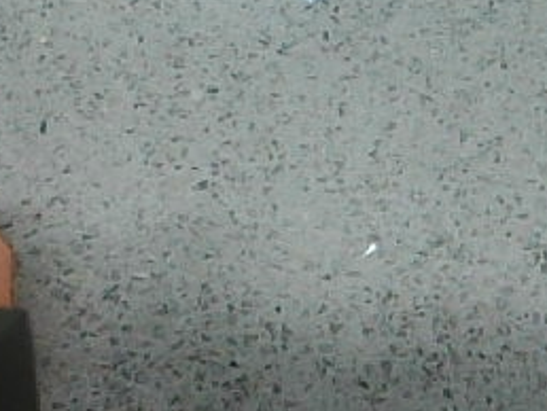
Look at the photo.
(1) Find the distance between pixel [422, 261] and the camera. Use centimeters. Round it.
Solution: ~28 centimeters
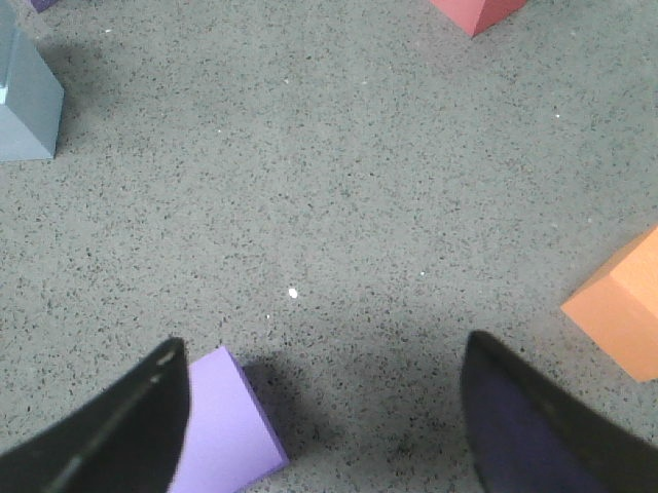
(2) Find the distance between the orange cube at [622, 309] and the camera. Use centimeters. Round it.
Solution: ~27 centimeters
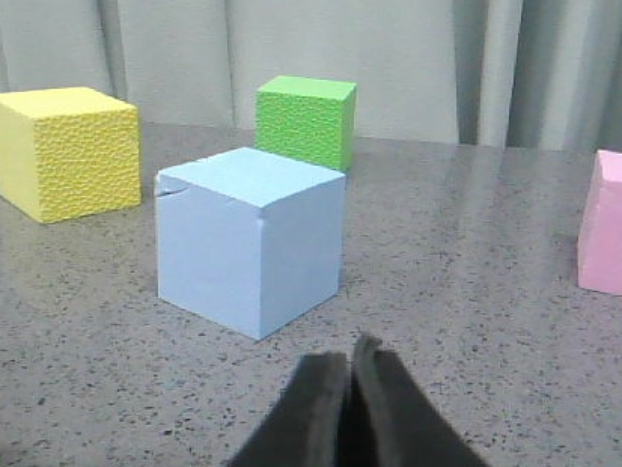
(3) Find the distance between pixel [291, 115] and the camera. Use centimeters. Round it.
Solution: ~50 centimeters
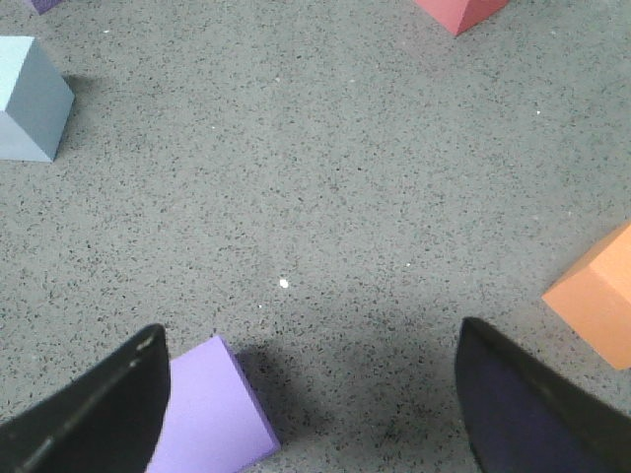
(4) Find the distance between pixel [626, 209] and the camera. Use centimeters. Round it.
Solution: ~34 centimeters
